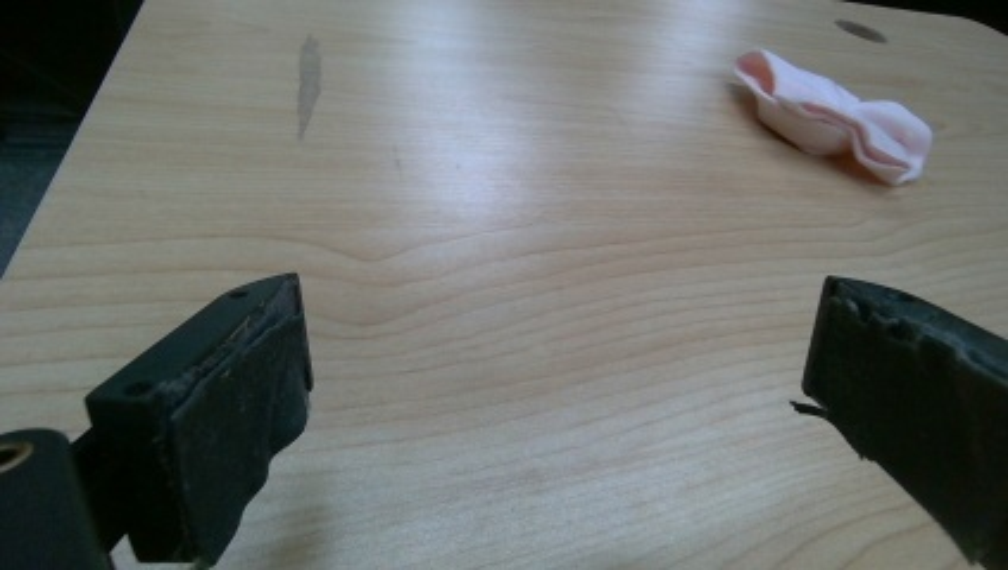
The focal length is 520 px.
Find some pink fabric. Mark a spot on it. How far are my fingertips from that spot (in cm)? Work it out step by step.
Where the fingertips would meet: at (548, 319), depth ≈ 11.4 cm
Pink fabric: at (814, 112), depth ≈ 25.3 cm
Forward = object depth − fingertip depth = 25.3 − 11.4 = 13.9 cm
Right of the fingertips ≈ 14.3 cm
Down from the fingertips ≈ -9.3 cm
Total distance = √(forward² + right² + down²) = √(13.9² + 14.3² + (-9.3)²) = 22.0 cm
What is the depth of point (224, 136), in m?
0.185
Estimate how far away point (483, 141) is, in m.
0.216
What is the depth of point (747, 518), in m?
0.124
